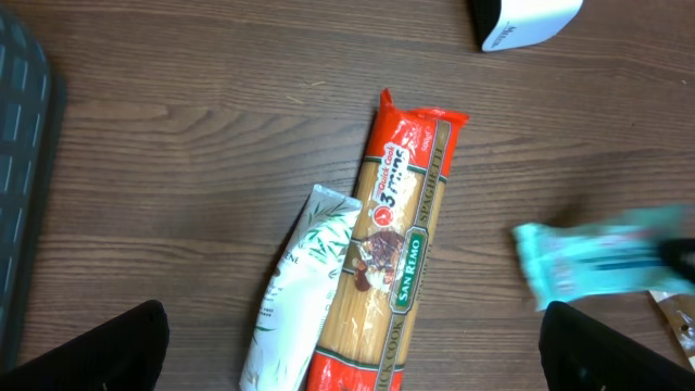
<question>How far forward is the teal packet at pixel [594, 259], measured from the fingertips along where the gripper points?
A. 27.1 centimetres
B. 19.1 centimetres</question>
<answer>B</answer>
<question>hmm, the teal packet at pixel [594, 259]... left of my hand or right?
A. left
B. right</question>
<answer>B</answer>
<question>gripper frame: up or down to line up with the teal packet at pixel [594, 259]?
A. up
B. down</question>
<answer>B</answer>
